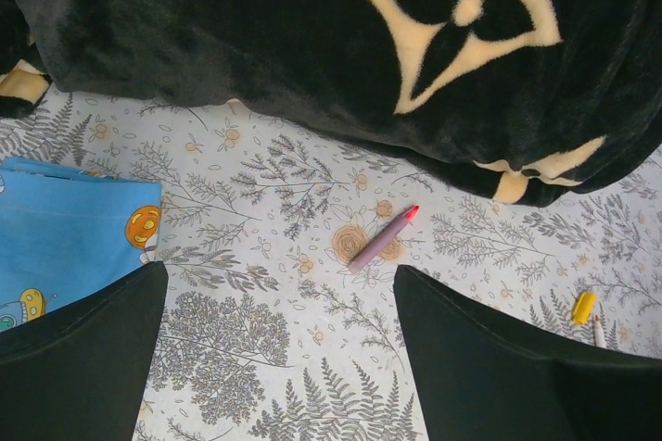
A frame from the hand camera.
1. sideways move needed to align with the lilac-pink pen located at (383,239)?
Right: 9.5 cm
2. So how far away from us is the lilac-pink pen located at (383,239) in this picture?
39.3 cm
